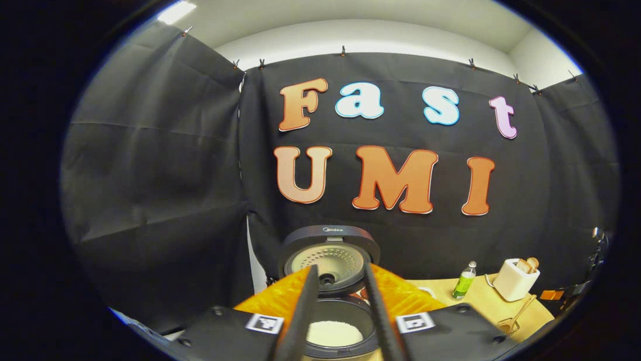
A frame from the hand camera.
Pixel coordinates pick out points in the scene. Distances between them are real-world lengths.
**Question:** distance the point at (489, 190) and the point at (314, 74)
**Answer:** 115.7 cm

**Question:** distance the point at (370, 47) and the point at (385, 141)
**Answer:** 71.3 cm

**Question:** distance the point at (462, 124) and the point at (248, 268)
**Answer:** 154.2 cm

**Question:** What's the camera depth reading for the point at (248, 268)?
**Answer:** 103.5 cm

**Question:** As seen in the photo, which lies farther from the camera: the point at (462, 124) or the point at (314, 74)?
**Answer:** the point at (314, 74)

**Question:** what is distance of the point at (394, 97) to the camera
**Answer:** 78.3 cm

